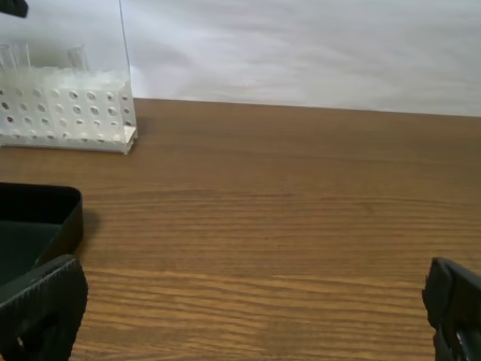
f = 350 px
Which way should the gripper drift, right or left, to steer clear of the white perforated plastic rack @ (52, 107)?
right
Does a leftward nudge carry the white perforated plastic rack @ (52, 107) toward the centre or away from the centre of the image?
away from the centre
